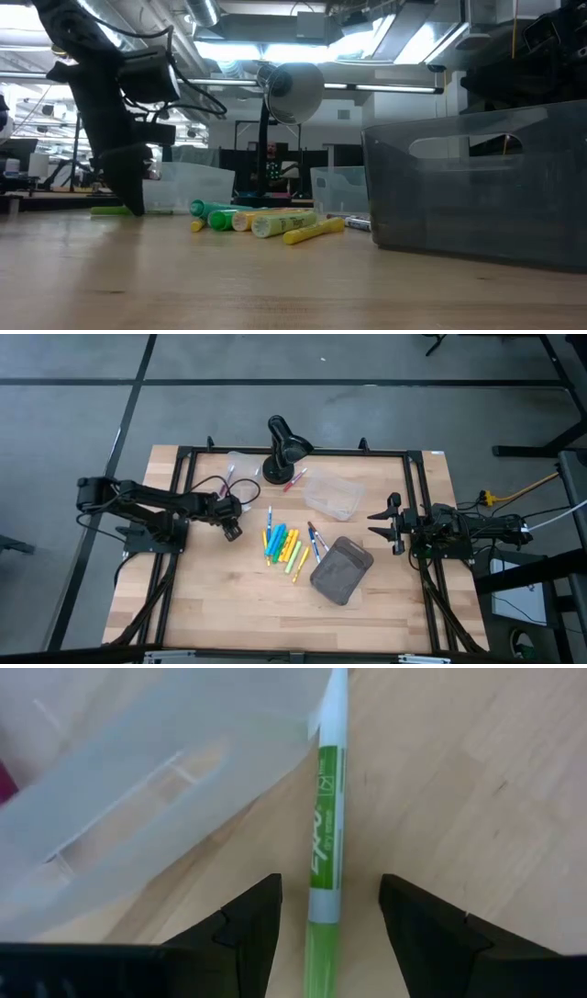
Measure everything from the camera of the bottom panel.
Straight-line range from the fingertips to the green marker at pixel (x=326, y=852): 0.5 in.
